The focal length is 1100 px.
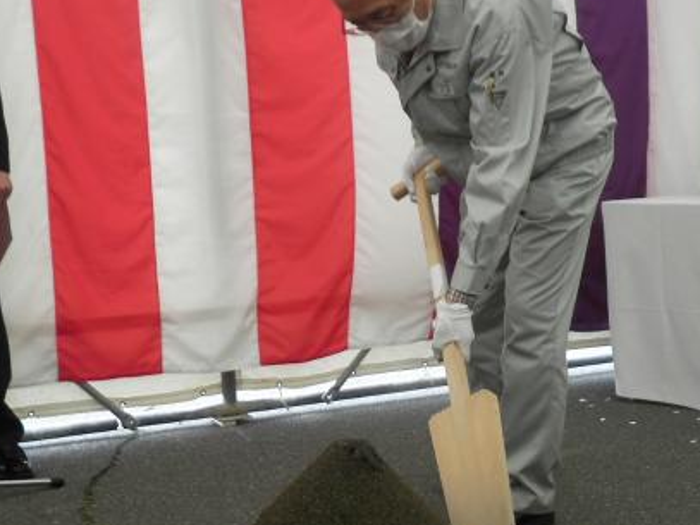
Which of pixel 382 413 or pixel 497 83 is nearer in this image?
pixel 497 83

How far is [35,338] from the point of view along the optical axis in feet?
10.3

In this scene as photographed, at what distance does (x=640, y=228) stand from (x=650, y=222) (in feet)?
0.14

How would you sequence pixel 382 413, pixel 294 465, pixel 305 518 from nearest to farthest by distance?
pixel 305 518 → pixel 294 465 → pixel 382 413

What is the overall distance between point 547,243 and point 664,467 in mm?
762

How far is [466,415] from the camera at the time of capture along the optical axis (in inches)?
83.2

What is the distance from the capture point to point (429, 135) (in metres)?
2.41

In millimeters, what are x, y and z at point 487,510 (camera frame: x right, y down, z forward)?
(271, 488, 2124)

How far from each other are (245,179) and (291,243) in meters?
0.23

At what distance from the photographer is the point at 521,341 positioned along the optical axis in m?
2.26

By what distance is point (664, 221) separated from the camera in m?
3.26

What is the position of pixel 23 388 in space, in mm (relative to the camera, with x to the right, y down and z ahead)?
(-953, 369, 3250)

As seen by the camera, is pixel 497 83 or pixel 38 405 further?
pixel 38 405

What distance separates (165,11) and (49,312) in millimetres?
911

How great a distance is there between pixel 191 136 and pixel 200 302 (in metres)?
0.48

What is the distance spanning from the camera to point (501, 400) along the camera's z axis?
2394 mm

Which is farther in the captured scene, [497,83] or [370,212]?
[370,212]

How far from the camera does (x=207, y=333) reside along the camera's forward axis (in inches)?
130

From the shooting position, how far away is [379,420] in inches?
131

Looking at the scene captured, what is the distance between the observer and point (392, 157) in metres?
3.43

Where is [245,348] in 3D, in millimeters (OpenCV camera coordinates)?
(-316, 261, 3336)

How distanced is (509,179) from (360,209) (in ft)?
4.43

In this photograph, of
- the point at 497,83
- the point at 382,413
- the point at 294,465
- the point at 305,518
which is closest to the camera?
the point at 305,518
